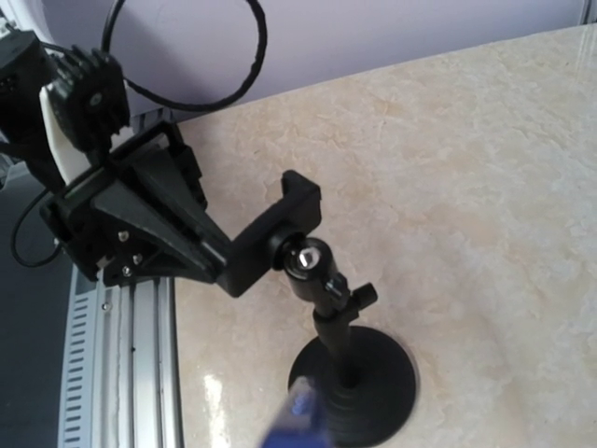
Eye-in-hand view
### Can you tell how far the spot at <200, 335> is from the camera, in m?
~0.472 m

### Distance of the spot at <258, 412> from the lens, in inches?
~16.2 in

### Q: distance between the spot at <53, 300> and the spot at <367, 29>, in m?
~0.577 m

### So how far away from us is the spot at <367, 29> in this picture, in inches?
~27.0 in

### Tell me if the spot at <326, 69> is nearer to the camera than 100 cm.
yep

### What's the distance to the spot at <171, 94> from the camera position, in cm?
~71.4 cm

